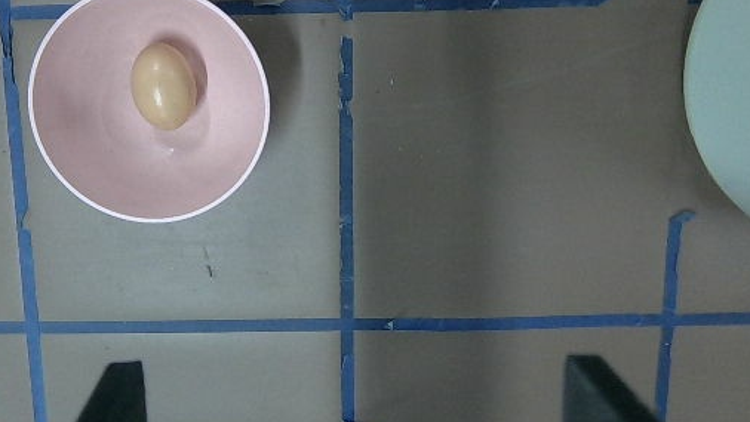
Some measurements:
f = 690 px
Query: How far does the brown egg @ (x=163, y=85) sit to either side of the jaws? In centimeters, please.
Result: 10.0 cm left
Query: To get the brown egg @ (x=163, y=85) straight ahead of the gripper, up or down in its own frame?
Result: up
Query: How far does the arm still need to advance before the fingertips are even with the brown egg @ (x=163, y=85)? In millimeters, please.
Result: 302 mm
